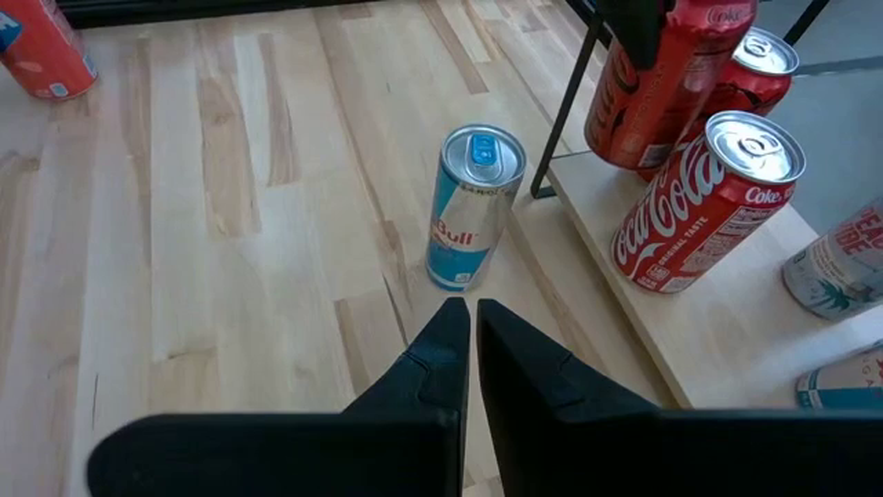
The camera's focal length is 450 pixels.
Question: Held up as a printed transparency and seen from its printed side, which side of the Coca-Cola can at [704, 200] would the blue Red Bull can at [469, 207] be on, left or right?
Answer: Left

Question: From the camera's view, does putting your hand on the left side of the blue Red Bull can at [469, 207] and pushing move the blue Red Bull can at [469, 207] toward the Coca-Cola can at [704, 200]?
Answer: Yes

